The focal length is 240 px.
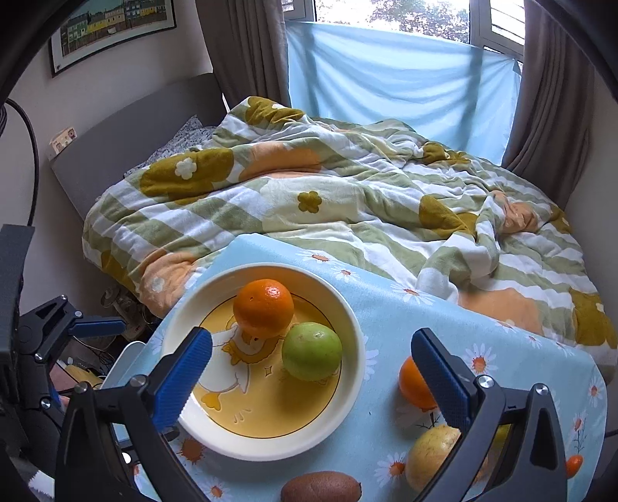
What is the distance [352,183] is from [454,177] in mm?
450

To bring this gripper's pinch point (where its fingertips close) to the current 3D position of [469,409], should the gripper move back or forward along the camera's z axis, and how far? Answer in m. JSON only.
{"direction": "back", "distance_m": 0.074}

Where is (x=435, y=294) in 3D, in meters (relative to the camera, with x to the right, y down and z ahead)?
(0.228, 0.055, 0.385)

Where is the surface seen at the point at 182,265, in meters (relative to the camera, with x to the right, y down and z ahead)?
(-0.343, 0.005, 0.572)

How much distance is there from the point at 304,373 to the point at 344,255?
1.041 ft

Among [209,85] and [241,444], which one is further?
[209,85]

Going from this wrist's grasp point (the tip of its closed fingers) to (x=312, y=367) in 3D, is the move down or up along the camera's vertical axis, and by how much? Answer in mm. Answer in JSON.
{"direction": "down", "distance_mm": 47}

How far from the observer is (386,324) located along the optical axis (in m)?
0.24

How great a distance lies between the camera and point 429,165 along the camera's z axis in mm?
807

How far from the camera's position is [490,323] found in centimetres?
23.0

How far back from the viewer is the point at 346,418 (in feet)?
0.60

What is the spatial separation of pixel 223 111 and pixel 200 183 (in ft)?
2.90

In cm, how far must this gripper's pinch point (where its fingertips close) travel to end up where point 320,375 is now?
7.8

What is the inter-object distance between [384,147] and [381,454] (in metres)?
0.91

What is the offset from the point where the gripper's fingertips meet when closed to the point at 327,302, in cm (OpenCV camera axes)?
(1.7, 0.2, 10.8)

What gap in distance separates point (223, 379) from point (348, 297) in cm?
16.4

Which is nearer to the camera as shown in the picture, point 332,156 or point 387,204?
point 387,204

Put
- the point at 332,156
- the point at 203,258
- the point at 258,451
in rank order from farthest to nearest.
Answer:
the point at 332,156, the point at 203,258, the point at 258,451

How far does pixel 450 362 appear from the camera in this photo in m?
0.08

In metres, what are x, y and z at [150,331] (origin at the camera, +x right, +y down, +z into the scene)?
(-0.756, 0.324, 0.906)

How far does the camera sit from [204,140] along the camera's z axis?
0.94 meters

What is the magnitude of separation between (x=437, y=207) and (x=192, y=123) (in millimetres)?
1240

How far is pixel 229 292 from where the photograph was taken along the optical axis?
0.26 meters

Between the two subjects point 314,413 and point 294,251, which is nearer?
point 314,413

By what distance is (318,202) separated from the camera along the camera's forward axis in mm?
619

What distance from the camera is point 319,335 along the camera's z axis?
18.7 cm

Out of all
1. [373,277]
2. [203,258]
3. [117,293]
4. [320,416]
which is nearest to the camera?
[320,416]
